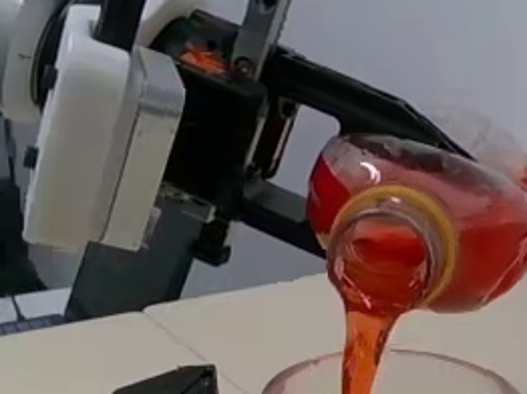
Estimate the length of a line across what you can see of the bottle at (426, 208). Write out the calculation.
True span ≈ 4.1 cm
Opposite edges: (424, 146), (431, 309)
Span in pixels = sqrt((431 - 424)^2 + (309 - 146)^2) = 163 px
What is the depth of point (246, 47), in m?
0.22
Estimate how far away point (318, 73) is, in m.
0.23
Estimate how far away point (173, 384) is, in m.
0.09
